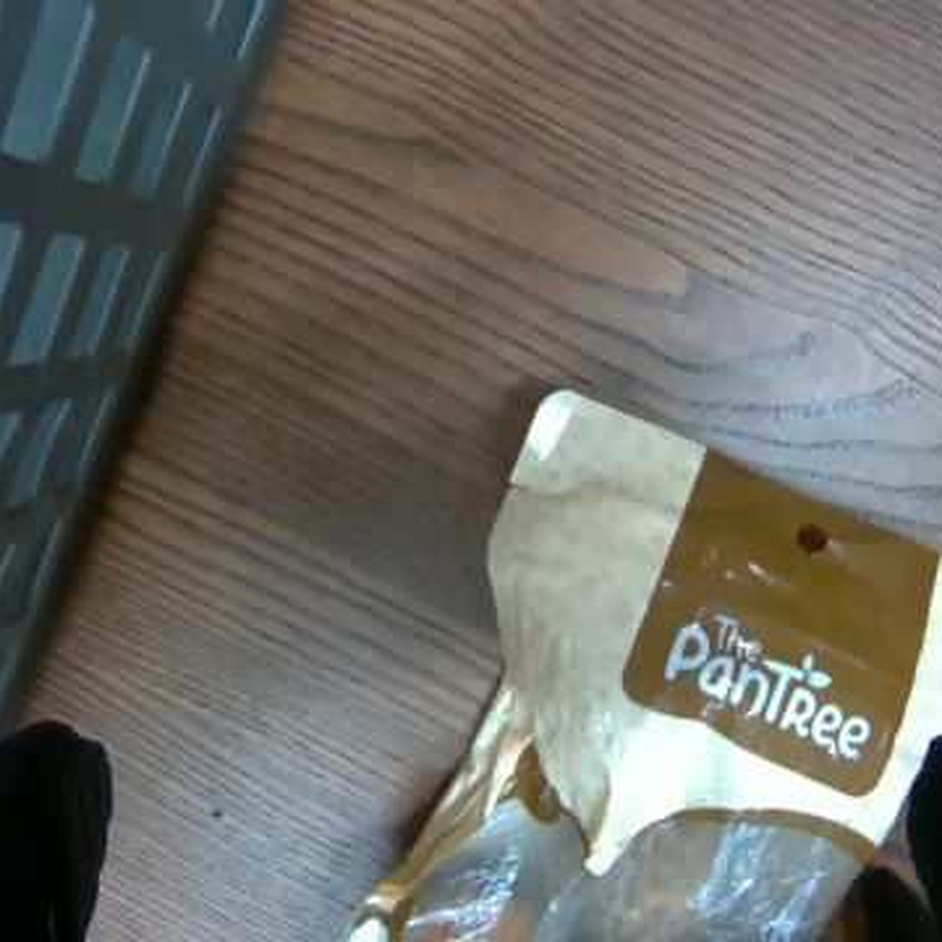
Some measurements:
**If you want to line up with the bag seen at [773, 694], is it a left or a right move?**
Right.

**how far ahead of the gripper tips is the bag seen at [773, 694] along its axis
Roughly is fine.**
0.09 m.

